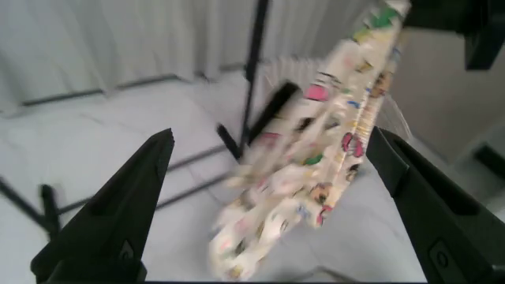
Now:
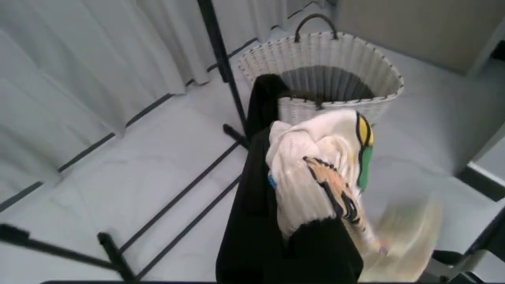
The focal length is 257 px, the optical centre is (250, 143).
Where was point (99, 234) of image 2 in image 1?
[43, 186]
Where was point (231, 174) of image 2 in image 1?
[209, 175]
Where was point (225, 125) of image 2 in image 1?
[220, 126]
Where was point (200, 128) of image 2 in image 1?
[192, 120]
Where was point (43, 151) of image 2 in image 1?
[17, 77]
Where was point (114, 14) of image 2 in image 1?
out of view
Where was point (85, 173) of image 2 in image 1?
[53, 117]
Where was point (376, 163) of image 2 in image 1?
[353, 214]
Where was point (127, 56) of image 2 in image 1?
[151, 22]
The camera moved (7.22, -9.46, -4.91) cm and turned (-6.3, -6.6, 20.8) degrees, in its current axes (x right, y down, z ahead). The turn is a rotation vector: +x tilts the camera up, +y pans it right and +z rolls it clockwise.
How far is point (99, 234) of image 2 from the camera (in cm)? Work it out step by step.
Same point in image 1: (43, 186)
Lens distortion: small
Without the rotation = (43, 186) rotated by (6.3, 6.6, -20.8) degrees = (112, 214)
Shift in y = 214 − 234 = -20 px
Pixels from centre = 214 − 143 = 71 px
Depth = (focal length × move down − pixels from centre × move ahead) / shift = (257 × (-9.46) − 71 × (-4.91)) / (-20) = (-2431.22 − (-348.61)) / (-20) = -2082.61 / (-20) = 104.1 cm
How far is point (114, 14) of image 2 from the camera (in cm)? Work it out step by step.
Same point in image 1: out of view, so can't triangulate
Depth by eye ≈ 110.6 cm
